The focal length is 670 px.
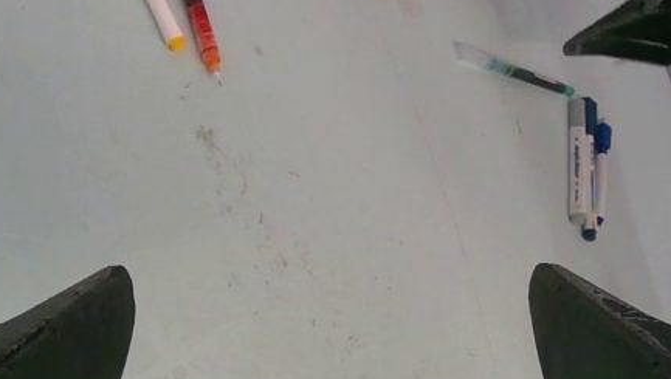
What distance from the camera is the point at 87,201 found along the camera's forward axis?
0.306 metres

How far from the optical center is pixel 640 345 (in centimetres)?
9.5

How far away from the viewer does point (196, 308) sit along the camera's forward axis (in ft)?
1.056

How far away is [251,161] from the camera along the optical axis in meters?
0.367

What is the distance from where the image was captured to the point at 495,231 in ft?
1.568

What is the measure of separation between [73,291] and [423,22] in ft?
1.376

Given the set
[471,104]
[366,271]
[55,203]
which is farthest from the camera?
[471,104]

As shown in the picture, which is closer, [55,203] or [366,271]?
[55,203]

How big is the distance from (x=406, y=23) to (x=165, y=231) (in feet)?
0.833

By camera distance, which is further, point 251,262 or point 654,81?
point 654,81

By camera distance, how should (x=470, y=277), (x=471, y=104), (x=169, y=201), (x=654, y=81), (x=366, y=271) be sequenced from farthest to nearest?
(x=654, y=81) > (x=471, y=104) > (x=470, y=277) > (x=366, y=271) > (x=169, y=201)

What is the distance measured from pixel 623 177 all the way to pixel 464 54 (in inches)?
8.49

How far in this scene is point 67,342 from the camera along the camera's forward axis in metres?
0.112

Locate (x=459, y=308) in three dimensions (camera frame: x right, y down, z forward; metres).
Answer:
(0.081, 0.078, 0.432)

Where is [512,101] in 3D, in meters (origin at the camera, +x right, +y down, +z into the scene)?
(0.144, -0.072, 0.542)

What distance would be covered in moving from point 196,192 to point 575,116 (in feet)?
1.251

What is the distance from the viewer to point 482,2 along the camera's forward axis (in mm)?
558

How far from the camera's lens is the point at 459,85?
0.504 m

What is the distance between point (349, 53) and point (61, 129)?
199mm

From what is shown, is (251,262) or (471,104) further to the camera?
(471,104)

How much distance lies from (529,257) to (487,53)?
169mm

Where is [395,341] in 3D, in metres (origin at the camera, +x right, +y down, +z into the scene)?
(0.036, 0.089, 0.391)

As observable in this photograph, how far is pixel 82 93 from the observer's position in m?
0.320
